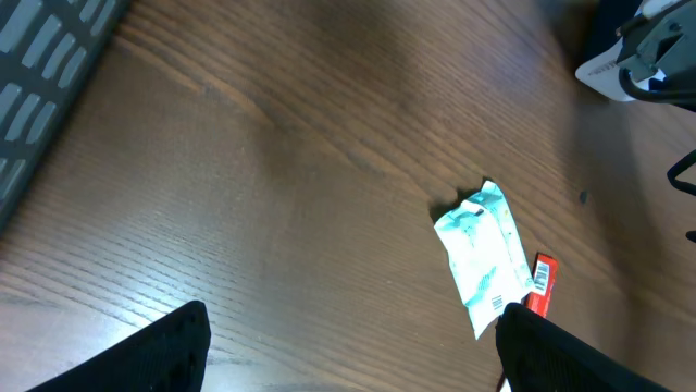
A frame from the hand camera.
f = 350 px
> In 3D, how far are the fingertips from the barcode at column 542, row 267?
352 millimetres.
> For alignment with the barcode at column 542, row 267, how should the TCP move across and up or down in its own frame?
Right: 207 millimetres; down: 162 millimetres.
